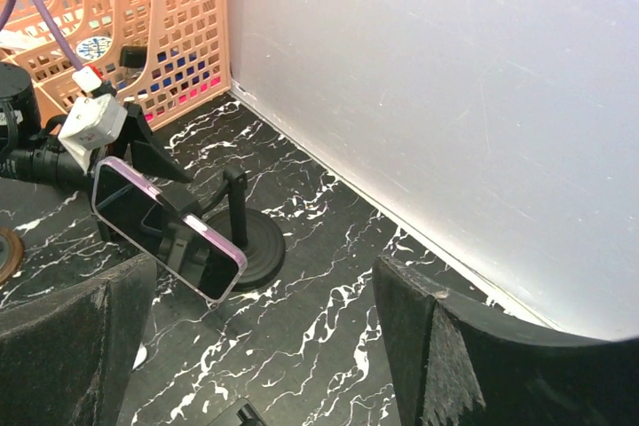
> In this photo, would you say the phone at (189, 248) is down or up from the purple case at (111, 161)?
down
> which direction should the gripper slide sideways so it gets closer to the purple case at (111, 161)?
left
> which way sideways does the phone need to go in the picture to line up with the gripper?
right
